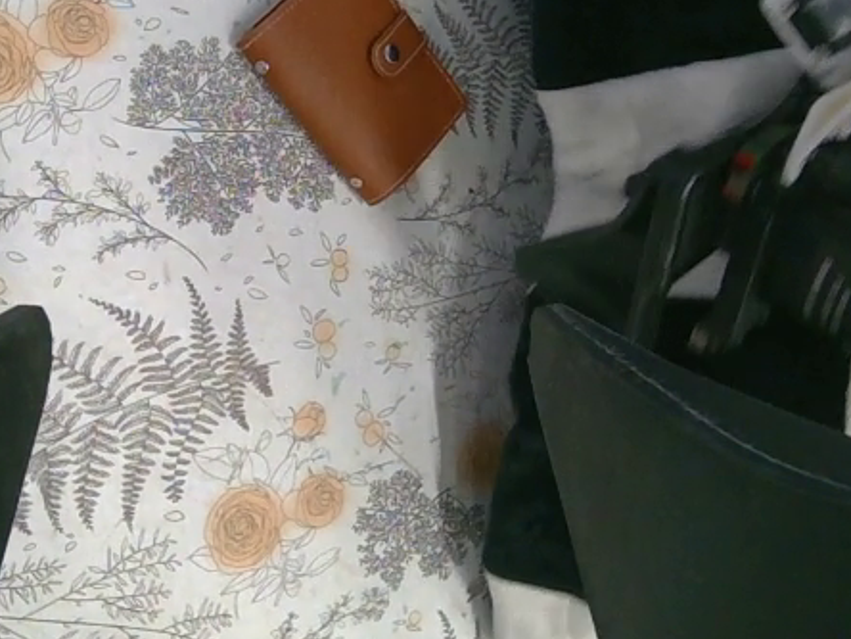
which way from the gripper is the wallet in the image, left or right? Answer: right
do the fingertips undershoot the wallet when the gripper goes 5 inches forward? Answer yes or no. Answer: yes
